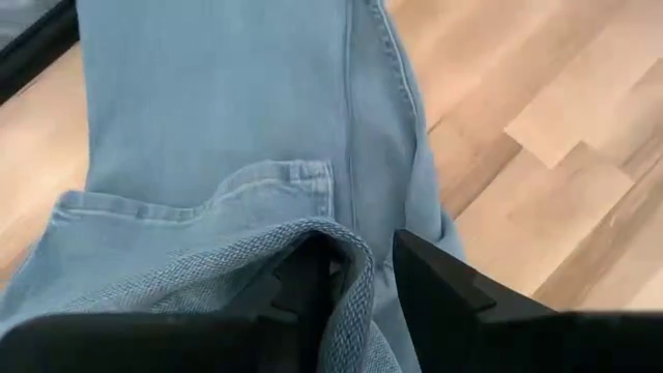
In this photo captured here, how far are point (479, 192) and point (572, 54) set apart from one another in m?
0.137

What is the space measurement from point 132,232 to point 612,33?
1.270 ft

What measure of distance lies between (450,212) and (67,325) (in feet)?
0.766

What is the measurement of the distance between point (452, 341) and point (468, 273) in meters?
0.016

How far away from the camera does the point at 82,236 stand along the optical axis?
0.219m

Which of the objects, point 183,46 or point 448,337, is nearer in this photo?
point 448,337

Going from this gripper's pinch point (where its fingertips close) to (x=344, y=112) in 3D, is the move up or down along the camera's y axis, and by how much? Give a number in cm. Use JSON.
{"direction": "up", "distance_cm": 7.3}

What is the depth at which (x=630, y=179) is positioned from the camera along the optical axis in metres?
0.236

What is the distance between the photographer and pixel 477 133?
9.93 inches

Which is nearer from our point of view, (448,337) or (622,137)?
(448,337)

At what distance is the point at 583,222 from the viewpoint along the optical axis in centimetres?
23.2

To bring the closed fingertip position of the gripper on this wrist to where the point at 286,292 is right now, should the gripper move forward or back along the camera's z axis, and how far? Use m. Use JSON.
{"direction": "back", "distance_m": 0.045}

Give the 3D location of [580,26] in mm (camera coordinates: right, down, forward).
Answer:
(197, -130, 265)

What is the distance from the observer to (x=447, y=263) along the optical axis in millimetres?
79

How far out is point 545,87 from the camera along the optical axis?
0.256 m

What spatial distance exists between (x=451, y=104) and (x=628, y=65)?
13.8cm

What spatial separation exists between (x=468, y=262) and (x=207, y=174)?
0.627ft

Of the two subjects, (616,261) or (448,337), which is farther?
(616,261)

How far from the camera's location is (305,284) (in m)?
0.070

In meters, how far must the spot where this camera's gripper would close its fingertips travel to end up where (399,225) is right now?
0.116

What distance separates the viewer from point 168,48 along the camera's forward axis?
25.6cm

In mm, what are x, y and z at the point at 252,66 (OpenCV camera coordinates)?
(-60, -90, 247)

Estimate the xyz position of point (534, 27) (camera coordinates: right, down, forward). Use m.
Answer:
(0.161, -0.131, 0.268)

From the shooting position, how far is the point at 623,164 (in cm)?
23.9

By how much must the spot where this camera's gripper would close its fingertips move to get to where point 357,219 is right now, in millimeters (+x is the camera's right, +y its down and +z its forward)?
(5, 1, 111)
